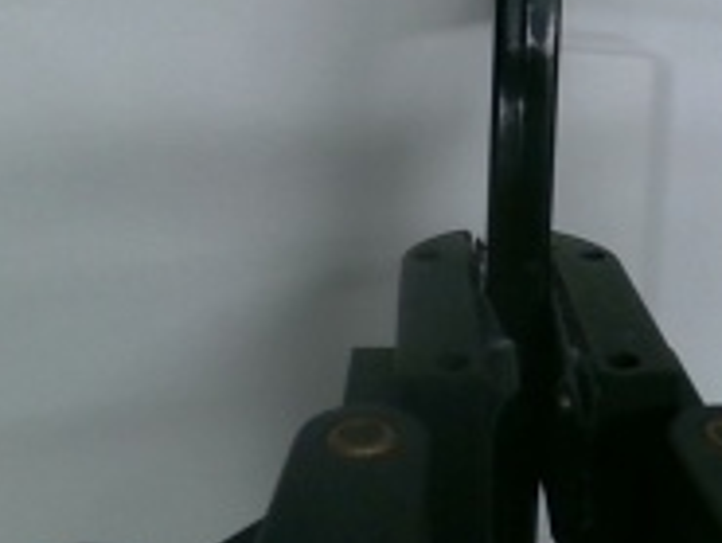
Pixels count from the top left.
1. Compute the depth of point (298,509) in camera coordinates.
1) 66 millimeters 2) 127 millimeters
1
2. How far from the camera would you say point (83,126) is?
1) 168 millimeters 2) 237 millimeters
2
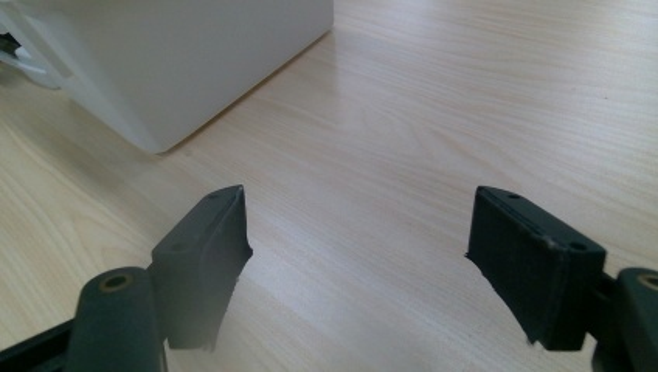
3. Compute the depth of point (255,202) in camera coordinates.
1) 214 millimeters 2) 59 millimeters 3) 408 millimeters 4) 112 millimeters
1
4. How far from the camera would you say point (443,169) is?
1) 214 millimeters 2) 456 millimeters
1
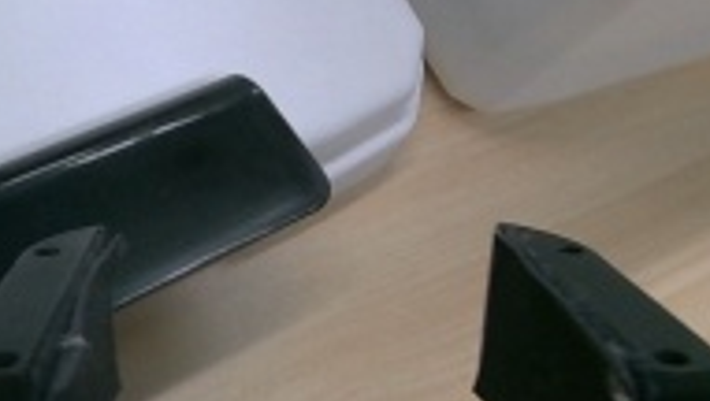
5. Compute the depth of point (644,362) in camera coordinates.
1) 370 millimeters 2) 35 millimeters 3) 77 millimeters 4) 169 millimeters
3
6. How far from the camera would you say point (358,12) is?
1) 116 millimeters 2) 188 millimeters
2
